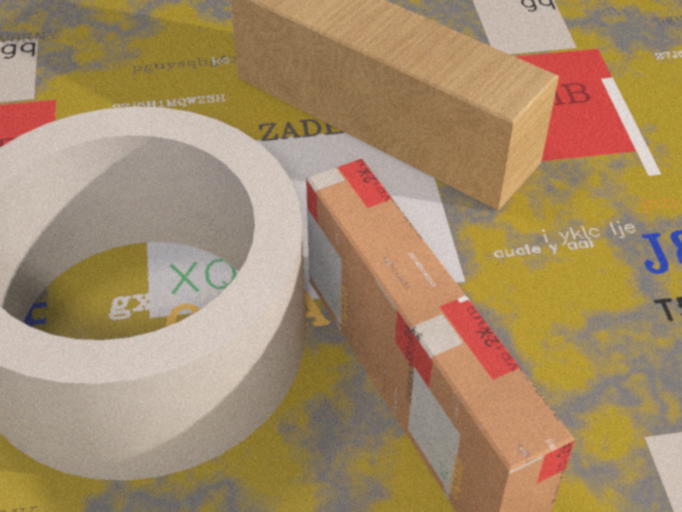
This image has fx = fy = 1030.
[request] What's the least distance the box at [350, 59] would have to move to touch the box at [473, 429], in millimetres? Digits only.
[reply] 48
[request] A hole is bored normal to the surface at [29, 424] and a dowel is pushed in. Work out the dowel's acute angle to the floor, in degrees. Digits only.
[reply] 0
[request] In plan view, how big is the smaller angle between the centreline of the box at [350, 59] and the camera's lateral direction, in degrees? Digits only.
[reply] 37
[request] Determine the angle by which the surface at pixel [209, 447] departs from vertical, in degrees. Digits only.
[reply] 0
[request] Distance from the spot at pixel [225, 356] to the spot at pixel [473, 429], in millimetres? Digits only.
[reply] 65
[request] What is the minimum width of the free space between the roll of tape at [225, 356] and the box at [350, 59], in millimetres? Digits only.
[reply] 60
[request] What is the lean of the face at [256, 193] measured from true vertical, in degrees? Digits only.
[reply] 90
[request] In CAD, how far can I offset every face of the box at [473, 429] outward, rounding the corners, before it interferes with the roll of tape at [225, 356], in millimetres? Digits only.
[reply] 4
